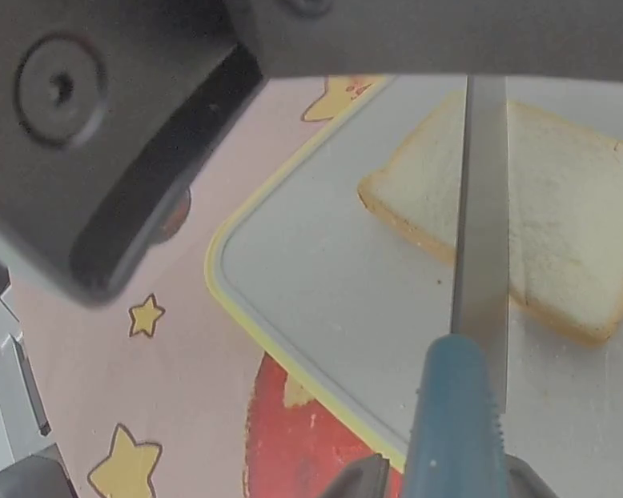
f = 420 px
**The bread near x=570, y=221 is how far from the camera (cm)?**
About 12.2 centimeters from the camera.

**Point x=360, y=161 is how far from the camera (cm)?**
About 18.3 centimeters from the camera.

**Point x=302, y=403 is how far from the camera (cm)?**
About 14.2 centimeters from the camera.

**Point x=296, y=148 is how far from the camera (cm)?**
About 20.5 centimeters from the camera.

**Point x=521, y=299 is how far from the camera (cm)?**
About 12.1 centimeters from the camera.

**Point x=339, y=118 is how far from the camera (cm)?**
About 20.3 centimeters from the camera.

